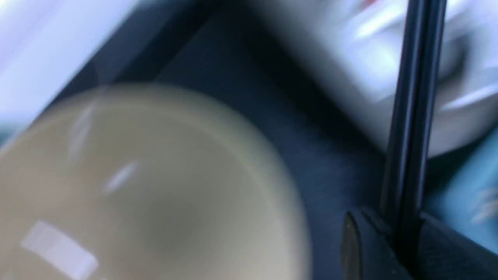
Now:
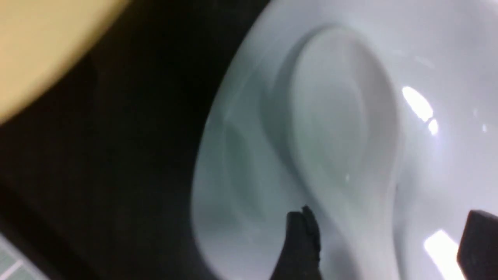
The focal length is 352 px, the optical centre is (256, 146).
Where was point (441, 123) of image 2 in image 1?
out of view
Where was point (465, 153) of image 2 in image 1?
out of view
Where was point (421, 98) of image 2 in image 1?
out of view
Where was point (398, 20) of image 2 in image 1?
out of view
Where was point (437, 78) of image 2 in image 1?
out of view
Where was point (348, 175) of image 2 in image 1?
out of view
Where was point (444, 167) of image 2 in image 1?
out of view
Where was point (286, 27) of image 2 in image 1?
out of view
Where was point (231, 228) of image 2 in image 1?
out of view
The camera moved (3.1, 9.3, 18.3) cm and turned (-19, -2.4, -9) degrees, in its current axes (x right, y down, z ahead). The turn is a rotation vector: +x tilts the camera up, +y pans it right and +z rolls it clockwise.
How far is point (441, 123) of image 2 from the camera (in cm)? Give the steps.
Same point in image 1: out of view, so can't triangulate
Depth ≈ 14.7 cm
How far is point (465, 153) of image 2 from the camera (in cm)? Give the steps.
Same point in image 1: out of view, so can't triangulate
Depth ≈ 14.9 cm
